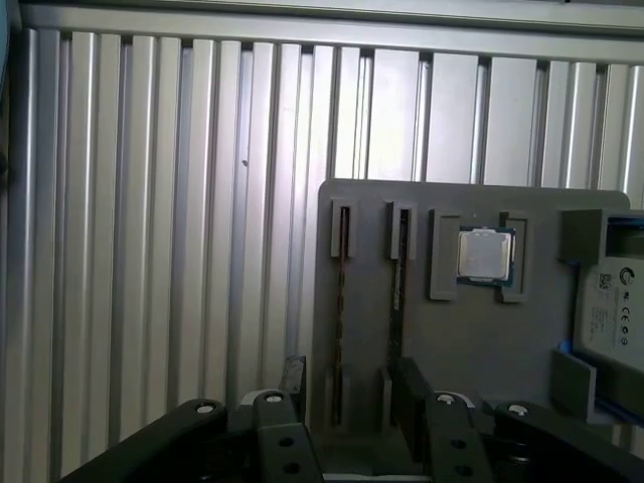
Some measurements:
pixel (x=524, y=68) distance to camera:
26.2 centimetres
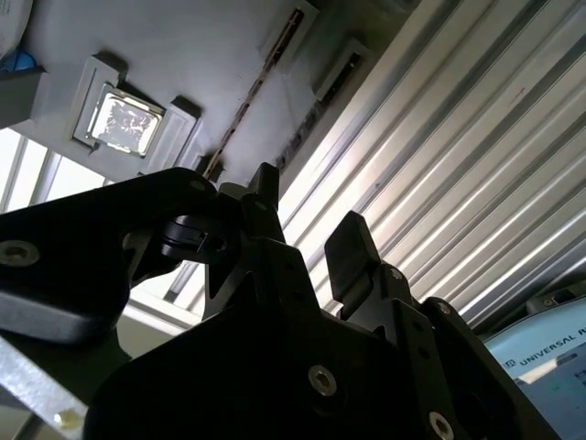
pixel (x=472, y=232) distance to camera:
27.4 centimetres
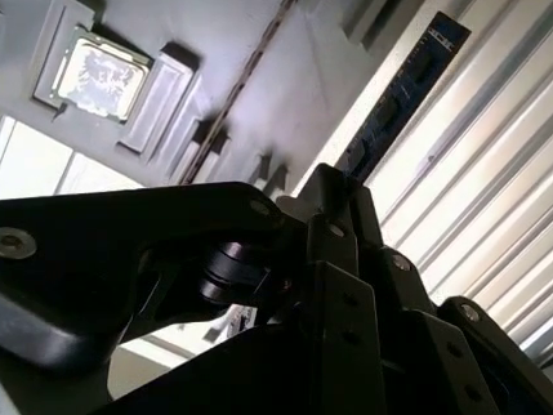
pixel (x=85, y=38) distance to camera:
23.1 centimetres
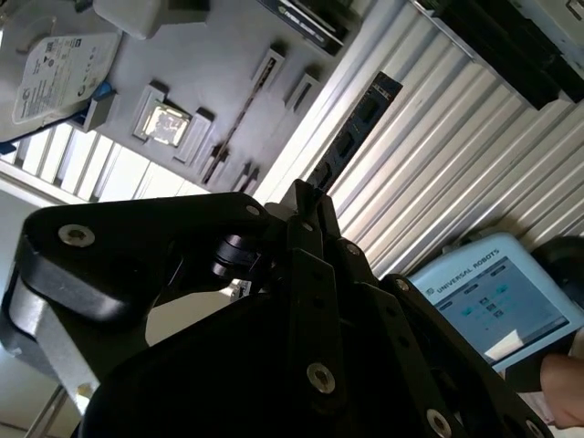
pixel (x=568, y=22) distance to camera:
16.0 centimetres
